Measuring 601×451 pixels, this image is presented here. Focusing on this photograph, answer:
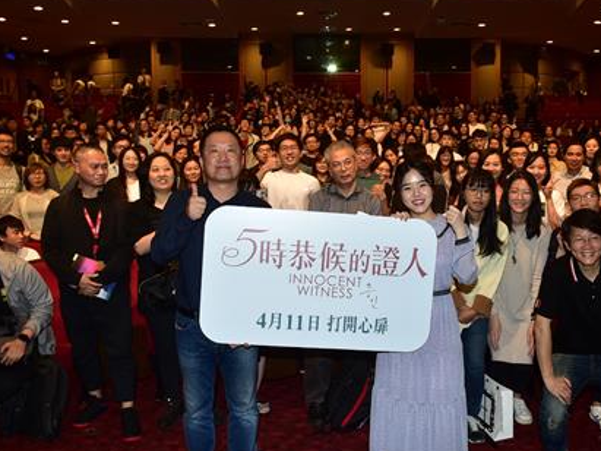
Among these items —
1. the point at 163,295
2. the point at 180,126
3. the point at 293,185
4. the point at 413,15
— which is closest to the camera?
the point at 163,295

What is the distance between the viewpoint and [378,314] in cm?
261

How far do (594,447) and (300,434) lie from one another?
152 cm

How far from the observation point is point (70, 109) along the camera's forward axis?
1702cm

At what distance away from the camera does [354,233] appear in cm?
261

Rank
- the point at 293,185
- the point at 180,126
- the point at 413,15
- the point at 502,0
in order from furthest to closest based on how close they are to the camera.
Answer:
the point at 413,15 → the point at 502,0 → the point at 180,126 → the point at 293,185

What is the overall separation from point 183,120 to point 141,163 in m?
8.38

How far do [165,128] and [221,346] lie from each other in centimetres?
868

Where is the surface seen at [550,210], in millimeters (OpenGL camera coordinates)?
(1680, 103, -4453)

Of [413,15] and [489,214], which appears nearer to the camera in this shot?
[489,214]

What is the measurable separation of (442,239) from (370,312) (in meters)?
0.44

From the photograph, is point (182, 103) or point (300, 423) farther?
point (182, 103)

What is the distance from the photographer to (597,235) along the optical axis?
9.52ft

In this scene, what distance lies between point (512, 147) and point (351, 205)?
2.32m

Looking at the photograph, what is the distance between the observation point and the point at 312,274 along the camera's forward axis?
2.60 metres

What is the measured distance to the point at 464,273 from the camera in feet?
9.02

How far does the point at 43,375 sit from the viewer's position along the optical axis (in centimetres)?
372

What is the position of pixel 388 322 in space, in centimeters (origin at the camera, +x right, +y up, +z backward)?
(34, -38, -261)

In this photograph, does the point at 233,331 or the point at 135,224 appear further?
the point at 135,224

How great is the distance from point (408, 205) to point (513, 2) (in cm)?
1350

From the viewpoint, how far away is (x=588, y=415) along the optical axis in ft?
12.4

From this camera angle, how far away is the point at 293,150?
4.67 meters

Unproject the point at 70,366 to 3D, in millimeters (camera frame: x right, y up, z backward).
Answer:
(-1487, -916, -4471)
